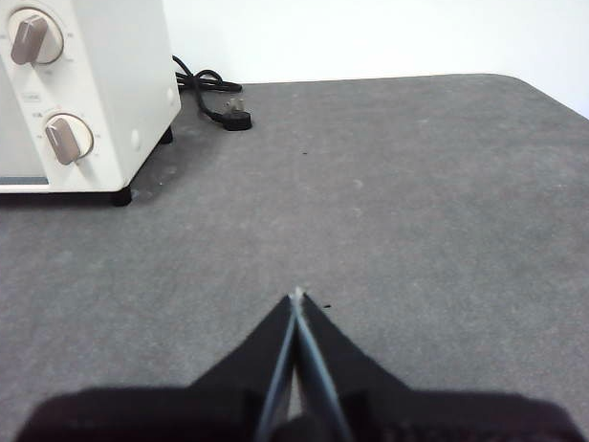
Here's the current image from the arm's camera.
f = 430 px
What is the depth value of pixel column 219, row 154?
Around 50.0 cm.
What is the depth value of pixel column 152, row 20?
Around 44.3 cm.
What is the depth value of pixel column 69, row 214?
Around 39.5 cm.
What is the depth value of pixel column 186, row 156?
Around 49.6 cm.
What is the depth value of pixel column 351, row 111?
Around 60.5 cm.
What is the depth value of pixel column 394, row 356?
Around 25.7 cm.
